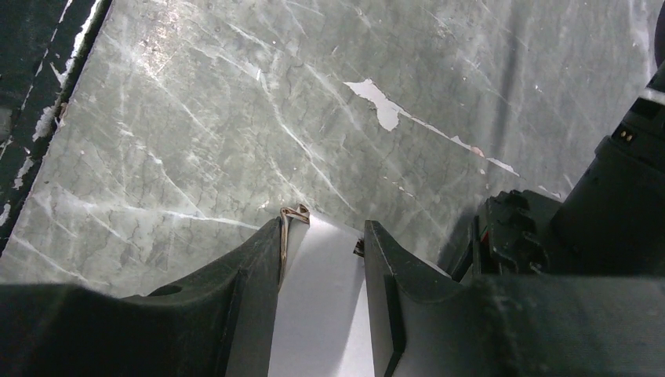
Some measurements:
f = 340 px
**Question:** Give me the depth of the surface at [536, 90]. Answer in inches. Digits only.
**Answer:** 7.7

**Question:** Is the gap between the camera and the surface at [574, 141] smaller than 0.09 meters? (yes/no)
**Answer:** No.

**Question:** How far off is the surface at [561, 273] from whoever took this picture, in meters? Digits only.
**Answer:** 0.114

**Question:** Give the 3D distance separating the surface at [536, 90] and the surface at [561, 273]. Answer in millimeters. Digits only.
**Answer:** 124

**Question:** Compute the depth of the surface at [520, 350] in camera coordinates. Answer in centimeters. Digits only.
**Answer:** 3.0

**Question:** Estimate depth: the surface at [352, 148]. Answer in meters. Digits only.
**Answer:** 0.170

